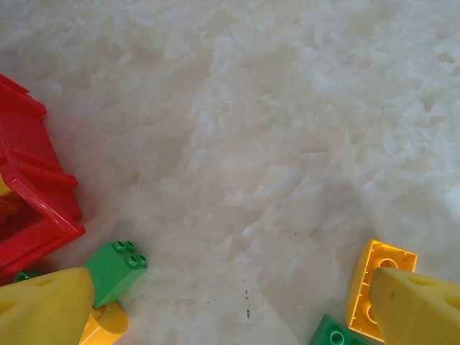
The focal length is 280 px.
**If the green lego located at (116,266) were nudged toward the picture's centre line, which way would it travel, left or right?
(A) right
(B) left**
A

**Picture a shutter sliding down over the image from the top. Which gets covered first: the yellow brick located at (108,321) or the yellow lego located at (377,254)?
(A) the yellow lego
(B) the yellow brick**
A

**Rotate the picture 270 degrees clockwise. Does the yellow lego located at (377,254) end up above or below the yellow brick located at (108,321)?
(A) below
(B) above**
B

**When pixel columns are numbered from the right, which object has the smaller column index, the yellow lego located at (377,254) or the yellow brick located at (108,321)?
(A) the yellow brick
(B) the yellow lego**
B

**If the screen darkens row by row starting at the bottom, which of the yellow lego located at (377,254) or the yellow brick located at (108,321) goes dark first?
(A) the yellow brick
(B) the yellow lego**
A

